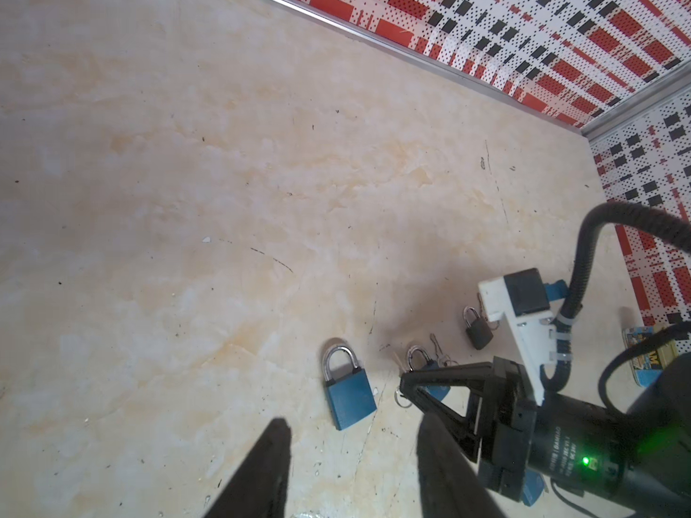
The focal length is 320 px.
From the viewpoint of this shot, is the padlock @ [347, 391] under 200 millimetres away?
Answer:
no
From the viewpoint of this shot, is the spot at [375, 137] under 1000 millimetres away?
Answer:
yes
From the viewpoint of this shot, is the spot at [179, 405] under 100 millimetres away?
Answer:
no
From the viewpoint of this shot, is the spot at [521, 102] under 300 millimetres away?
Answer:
no
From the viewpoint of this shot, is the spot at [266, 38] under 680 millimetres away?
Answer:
yes
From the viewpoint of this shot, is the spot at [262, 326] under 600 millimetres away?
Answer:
yes
